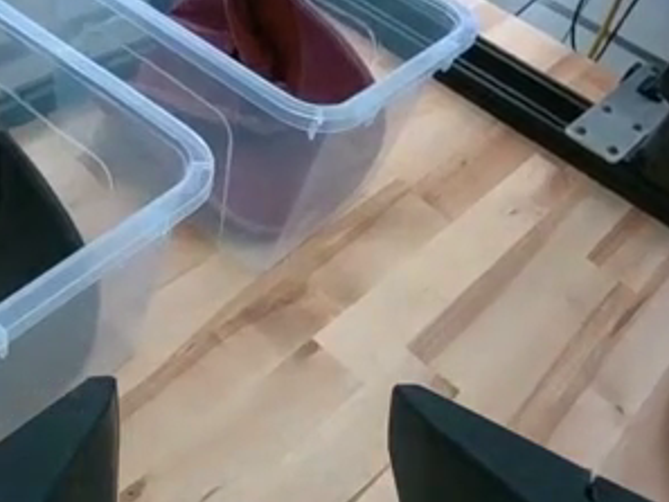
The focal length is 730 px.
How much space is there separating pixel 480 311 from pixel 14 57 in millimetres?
345

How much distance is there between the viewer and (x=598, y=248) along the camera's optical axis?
61.2 centimetres

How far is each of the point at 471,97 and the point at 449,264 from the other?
218 millimetres

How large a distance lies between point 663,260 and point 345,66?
0.31 m

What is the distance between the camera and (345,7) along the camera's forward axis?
1.732ft

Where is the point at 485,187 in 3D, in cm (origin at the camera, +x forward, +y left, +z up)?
(62.6, -11.8, 5.0)

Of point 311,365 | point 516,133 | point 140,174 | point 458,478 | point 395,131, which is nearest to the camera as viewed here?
point 458,478

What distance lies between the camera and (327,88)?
475 millimetres

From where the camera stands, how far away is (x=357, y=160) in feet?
1.60

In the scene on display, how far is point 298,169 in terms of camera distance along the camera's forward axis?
41.4 centimetres

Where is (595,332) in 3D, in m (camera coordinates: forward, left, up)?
(0.549, -0.178, -0.058)

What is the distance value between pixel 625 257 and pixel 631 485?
20.2 centimetres

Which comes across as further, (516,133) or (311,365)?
(516,133)

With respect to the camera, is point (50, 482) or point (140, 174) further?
point (140, 174)

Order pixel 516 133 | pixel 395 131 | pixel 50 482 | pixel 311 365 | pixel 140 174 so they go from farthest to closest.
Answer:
pixel 516 133 → pixel 395 131 → pixel 311 365 → pixel 140 174 → pixel 50 482

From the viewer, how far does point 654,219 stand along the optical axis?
65.6 centimetres

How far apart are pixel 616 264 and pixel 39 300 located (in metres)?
0.47

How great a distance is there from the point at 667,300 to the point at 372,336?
24.4 centimetres

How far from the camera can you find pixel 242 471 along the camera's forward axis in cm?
39.4

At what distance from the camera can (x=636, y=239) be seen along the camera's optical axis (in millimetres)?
631

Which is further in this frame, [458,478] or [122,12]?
[122,12]

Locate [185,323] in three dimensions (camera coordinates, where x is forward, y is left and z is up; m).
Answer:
(0.449, 0.094, -0.045)

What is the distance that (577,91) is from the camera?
2.491 feet
